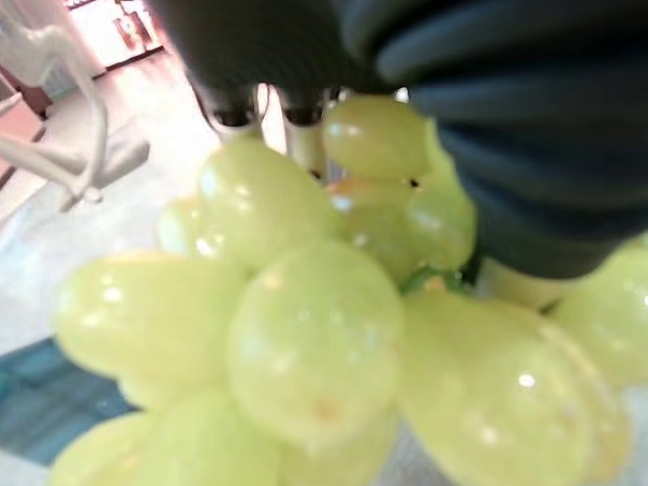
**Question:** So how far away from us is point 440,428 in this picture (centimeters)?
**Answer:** It's 6.2 cm away.

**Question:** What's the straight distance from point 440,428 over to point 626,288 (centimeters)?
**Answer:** Close to 5.3 cm.

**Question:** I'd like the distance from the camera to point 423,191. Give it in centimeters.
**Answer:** About 8.0 cm.

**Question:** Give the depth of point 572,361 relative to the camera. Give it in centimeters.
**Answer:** I'd estimate 6.1 cm.

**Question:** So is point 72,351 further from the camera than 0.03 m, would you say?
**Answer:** Yes.

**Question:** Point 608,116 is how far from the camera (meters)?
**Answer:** About 0.047 m from the camera.

